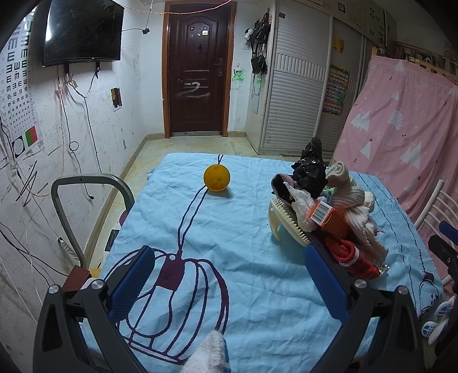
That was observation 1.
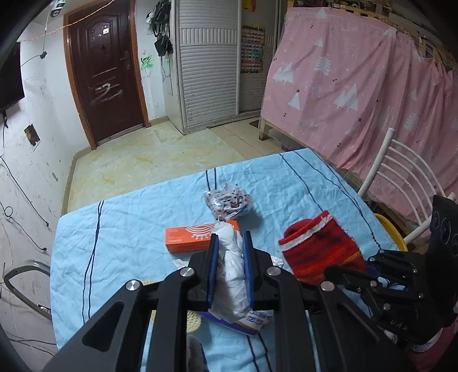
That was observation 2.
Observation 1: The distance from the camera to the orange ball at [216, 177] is 27.6 centimetres.
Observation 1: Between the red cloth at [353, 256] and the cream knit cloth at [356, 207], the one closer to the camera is the red cloth.
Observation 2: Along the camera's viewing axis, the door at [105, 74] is 133.1 centimetres out.
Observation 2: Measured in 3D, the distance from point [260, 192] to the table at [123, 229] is 22.7 centimetres.
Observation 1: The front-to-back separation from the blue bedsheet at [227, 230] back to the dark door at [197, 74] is 181.2 centimetres.
